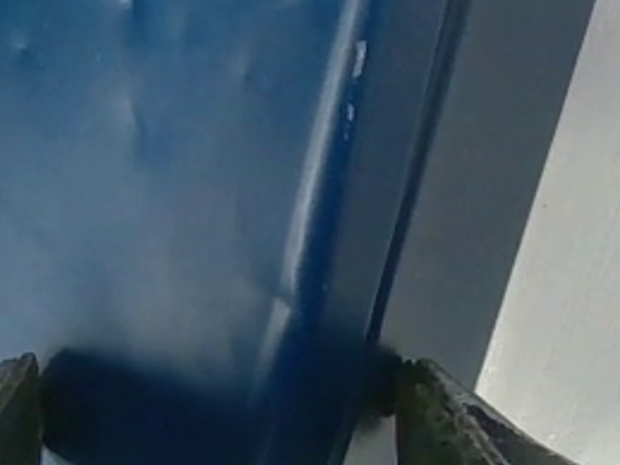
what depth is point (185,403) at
0.128 m.
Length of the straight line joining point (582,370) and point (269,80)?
0.085 m.
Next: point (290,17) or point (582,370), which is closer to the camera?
Point (290,17).
